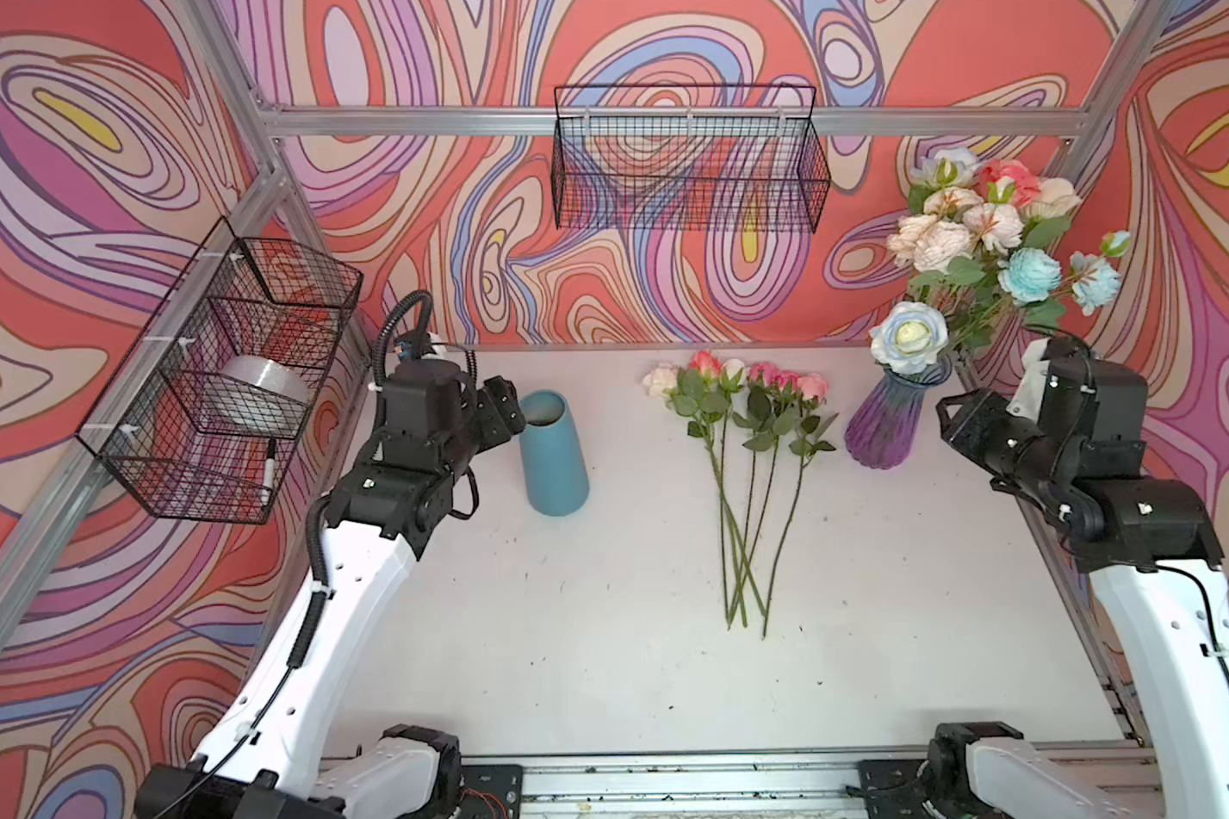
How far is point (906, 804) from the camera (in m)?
0.745
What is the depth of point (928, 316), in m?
0.713
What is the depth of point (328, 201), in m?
1.027
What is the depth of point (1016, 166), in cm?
81.8
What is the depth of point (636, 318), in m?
1.236
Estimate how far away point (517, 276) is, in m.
1.154
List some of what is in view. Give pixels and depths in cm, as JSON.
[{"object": "white blue rose stem", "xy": [952, 168], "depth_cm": 82.5}, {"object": "cream pink rose stem", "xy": [1056, 197], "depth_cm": 82.7}, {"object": "pink rosebud spray", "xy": [1008, 180], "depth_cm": 77.3}, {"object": "white blue-edged rose stem", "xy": [912, 336], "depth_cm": 72.2}, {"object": "silver tape roll", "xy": [257, 390], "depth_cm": 70.4}]
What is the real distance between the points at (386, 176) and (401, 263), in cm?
16.5
